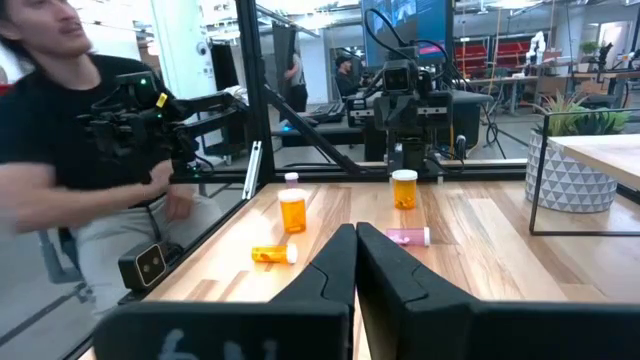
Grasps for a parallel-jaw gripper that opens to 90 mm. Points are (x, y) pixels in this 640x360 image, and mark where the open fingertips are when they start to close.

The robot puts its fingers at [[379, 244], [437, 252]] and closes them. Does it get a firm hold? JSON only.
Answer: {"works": false, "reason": "misses"}

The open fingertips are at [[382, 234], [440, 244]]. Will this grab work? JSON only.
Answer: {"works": true}

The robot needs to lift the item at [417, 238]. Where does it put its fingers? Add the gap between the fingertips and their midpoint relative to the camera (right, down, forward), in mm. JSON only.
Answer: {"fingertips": [[381, 237], [438, 242]], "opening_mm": 83, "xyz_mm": [125, 90, 489]}

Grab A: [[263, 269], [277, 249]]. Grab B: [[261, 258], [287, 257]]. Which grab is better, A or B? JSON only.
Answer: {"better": "A", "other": "too_narrow"}

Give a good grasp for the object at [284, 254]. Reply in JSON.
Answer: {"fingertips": [[245, 258], [303, 257]]}

